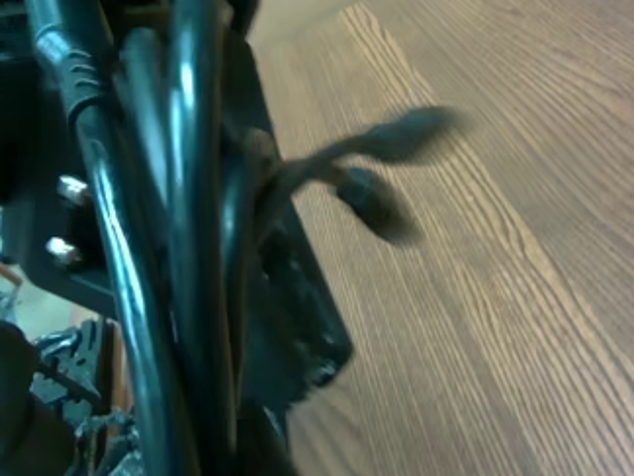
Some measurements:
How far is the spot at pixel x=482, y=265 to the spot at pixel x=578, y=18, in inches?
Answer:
12.3 in.
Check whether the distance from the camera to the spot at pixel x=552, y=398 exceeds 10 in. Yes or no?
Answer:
Yes.
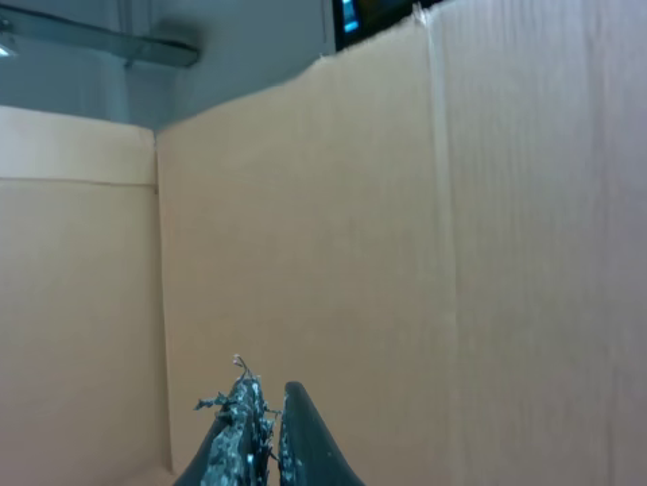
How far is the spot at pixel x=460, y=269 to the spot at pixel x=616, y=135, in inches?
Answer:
6.9 in.
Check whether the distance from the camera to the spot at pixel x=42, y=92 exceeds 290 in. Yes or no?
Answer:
No.
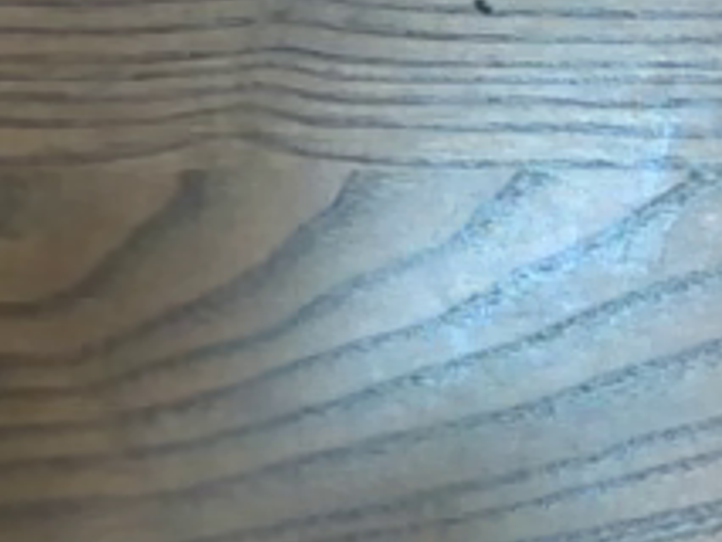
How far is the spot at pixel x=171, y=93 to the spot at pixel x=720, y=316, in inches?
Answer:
4.4 in.
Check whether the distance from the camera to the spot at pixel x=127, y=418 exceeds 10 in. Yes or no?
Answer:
No.
